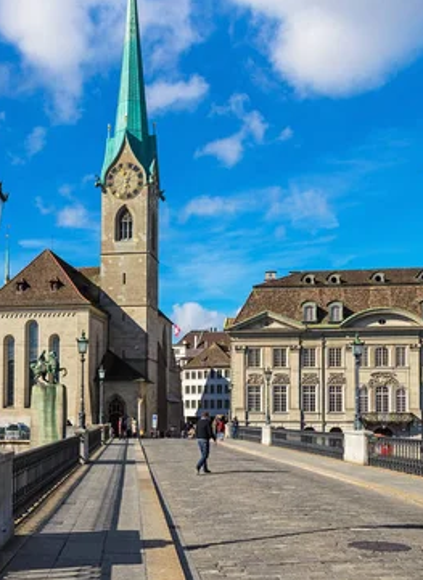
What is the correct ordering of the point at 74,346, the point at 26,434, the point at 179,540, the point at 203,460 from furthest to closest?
the point at 74,346 > the point at 26,434 > the point at 203,460 > the point at 179,540

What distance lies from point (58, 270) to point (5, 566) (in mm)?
67033

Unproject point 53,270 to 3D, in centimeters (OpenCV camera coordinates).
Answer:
(-1520, -185, 7401)

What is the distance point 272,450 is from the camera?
36.1 m

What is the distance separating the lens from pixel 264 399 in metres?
74.3

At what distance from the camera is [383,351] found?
75.5 meters

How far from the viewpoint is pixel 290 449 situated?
37251mm

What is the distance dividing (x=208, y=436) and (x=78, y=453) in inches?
287

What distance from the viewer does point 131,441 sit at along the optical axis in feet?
176

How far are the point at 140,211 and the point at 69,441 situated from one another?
188ft

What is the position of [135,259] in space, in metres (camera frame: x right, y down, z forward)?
(-7.69, -3.07, 78.51)

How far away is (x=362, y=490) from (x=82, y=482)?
7.06 m

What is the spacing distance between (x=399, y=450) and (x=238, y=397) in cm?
5108

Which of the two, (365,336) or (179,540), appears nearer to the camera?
(179,540)

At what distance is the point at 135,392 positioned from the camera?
7193 cm

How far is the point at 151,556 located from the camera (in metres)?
8.89

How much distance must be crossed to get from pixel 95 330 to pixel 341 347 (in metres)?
23.7

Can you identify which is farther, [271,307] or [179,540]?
[271,307]

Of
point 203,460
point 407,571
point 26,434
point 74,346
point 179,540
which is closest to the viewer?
point 407,571

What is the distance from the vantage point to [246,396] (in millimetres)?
74867

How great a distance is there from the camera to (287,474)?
22594mm

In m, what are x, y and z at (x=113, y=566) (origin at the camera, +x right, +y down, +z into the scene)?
(-1.09, 3.08, 8.40)

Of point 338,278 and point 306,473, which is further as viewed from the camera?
point 338,278
